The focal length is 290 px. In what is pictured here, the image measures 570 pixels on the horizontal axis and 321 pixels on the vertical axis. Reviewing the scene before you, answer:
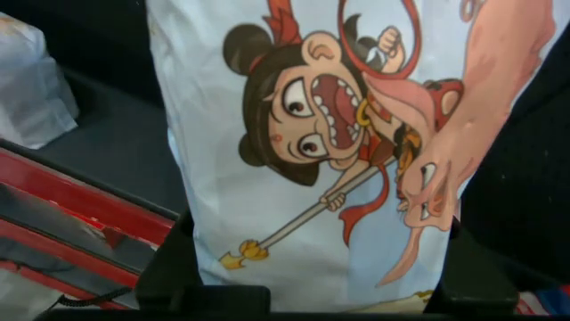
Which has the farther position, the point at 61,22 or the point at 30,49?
the point at 61,22

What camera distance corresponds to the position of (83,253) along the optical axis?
2.050 ft

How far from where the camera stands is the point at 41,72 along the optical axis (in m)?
0.257

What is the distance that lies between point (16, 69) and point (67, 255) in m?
0.554

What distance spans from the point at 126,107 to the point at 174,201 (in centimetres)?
14.8

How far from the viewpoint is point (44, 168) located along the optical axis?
0.978ft

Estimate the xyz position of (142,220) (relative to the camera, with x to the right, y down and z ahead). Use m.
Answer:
(-0.154, 0.065, 0.312)

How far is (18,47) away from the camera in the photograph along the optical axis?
9.60 inches

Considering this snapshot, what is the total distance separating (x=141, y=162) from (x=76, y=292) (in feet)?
2.813

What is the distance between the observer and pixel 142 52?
14.13 inches

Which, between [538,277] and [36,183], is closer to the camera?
[36,183]

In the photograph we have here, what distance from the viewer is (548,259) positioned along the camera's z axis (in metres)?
0.433

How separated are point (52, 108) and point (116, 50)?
109 mm

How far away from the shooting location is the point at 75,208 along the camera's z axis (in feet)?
1.022

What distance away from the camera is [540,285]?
415 mm

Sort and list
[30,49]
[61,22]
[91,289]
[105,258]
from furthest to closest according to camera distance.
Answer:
[91,289], [105,258], [61,22], [30,49]

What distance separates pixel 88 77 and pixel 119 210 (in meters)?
0.193

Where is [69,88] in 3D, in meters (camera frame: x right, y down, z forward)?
(-0.223, -0.074, 0.298)

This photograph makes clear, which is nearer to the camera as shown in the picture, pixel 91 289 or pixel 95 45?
pixel 95 45

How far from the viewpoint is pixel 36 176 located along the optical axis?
29.9cm

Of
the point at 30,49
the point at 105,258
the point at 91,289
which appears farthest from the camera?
the point at 91,289

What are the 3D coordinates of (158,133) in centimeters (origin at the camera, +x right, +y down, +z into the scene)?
(-15.8, -3.4, 36.1)

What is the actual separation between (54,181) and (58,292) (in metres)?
0.863
